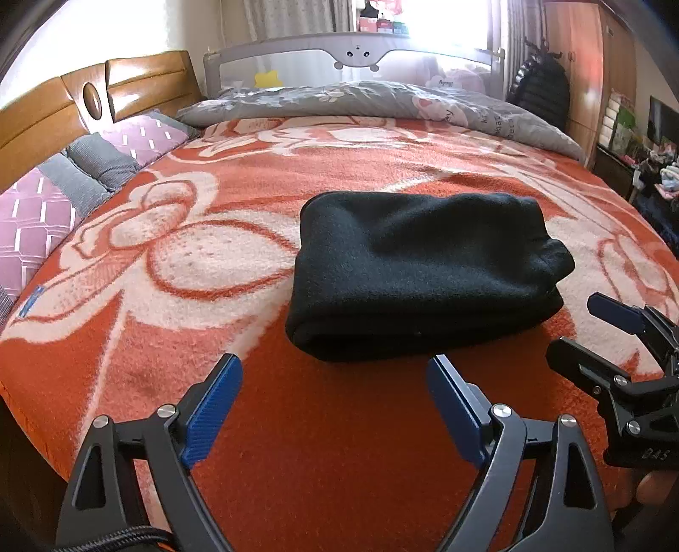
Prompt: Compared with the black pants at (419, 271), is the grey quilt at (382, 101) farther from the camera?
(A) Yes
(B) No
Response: A

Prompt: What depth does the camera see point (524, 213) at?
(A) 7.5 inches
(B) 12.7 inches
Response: A

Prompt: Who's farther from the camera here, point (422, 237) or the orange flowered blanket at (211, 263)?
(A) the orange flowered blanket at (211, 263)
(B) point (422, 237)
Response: A

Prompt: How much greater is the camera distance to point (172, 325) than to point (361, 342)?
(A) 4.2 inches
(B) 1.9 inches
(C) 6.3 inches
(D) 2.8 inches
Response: B

